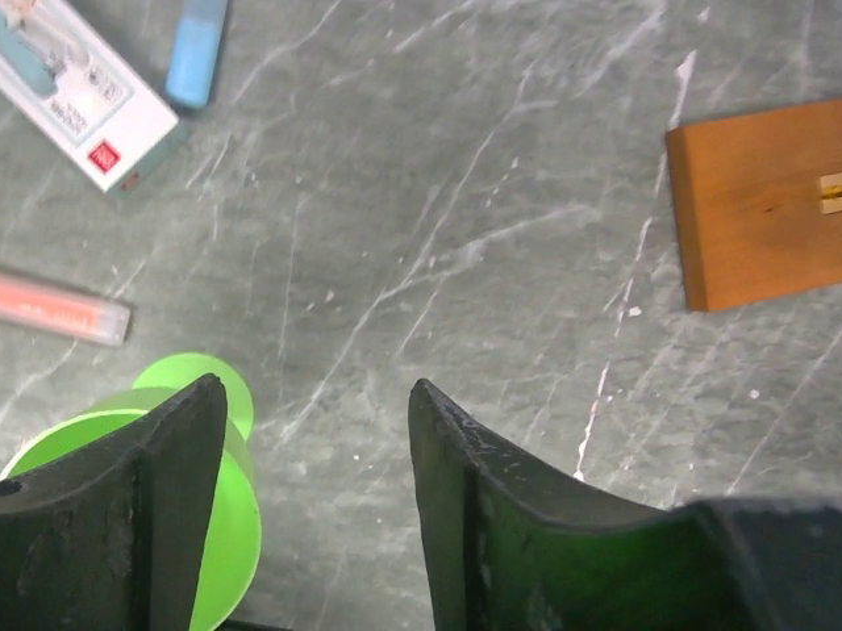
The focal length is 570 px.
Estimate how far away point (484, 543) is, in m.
0.072
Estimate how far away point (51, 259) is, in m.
0.322
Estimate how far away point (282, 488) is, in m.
0.351
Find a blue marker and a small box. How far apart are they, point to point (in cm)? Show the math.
Blue marker: at (196, 45), depth ≈ 31.0 cm
Small box: at (33, 46), depth ≈ 28.4 cm
Gap across the image ≈ 7.7 cm
Depth gap = 31.0 - 28.4 = 2.6 cm
Straight-line distance = √(gap across the image² + depth gap²) = √(7.7² + 2.6²) = 8.1 cm
